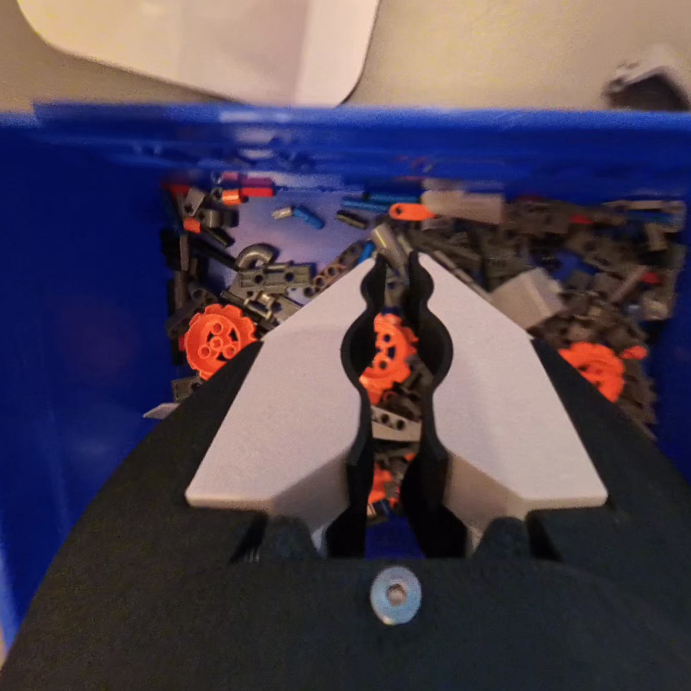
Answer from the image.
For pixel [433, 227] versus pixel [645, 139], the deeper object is pixel [433, 227].
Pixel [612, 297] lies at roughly twenty centimetres from the camera.
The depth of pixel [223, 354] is twenty-three centimetres.
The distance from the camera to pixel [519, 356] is nine centimetres.
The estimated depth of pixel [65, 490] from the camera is nineteen centimetres.
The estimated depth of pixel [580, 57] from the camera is eighteen centimetres.
